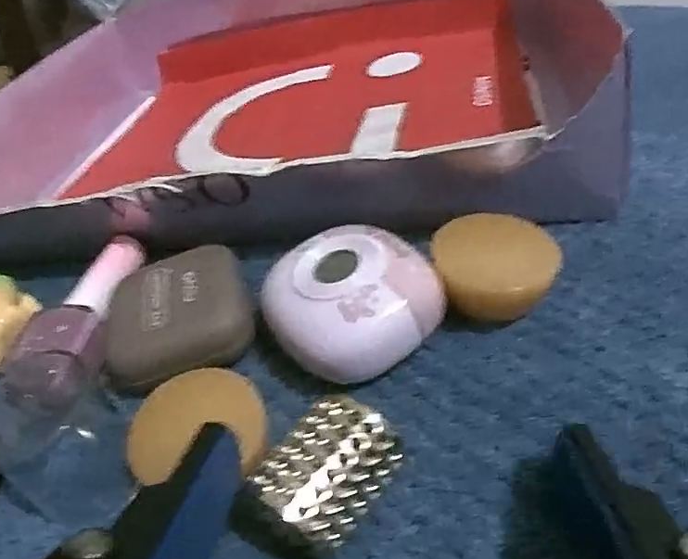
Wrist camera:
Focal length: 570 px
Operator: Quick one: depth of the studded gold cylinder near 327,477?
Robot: 10.9 centimeters
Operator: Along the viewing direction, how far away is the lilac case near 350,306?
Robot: 14.3 centimeters
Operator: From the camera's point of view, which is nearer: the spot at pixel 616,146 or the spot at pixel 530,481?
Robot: The spot at pixel 530,481
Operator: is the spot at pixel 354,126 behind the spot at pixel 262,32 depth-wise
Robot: No
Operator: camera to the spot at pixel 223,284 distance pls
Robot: 17.2 centimeters
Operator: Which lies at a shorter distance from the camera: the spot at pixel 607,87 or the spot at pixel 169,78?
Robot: The spot at pixel 607,87
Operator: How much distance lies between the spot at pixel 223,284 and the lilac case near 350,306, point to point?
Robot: 4.9 centimeters
